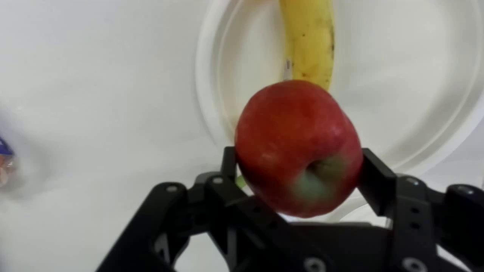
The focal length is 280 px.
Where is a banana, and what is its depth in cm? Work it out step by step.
Location: (310, 42)
Edge pixels: (285, 46), (334, 43)
Size in the image = sqrt((334 - 285)^2 + (46 - 43)^2) = 49 px
Real size: about 3.3 cm
Depth = focal length * real size / size in the image = 280 * 3.3 / 49 = 18.9 cm
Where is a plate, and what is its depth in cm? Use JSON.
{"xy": [401, 76], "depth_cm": 21.7}
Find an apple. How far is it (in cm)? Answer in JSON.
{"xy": [293, 132], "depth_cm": 12.1}
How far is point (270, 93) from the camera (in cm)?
13.6
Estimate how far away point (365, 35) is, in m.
0.206
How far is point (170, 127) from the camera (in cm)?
25.0
